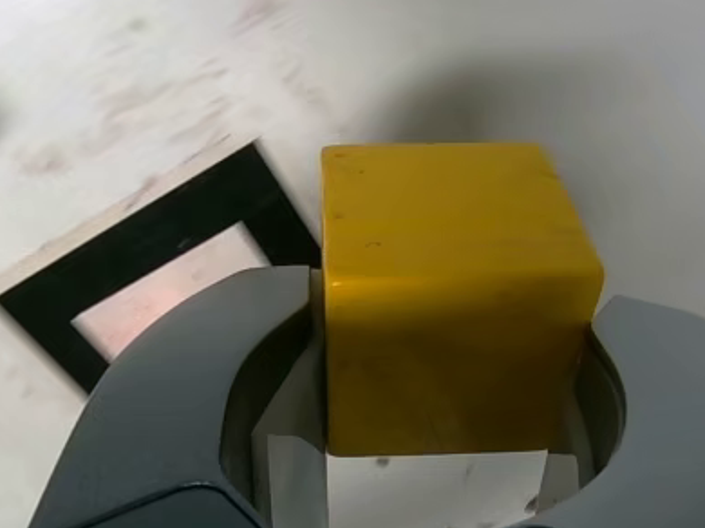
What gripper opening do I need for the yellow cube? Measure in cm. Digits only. 3.7
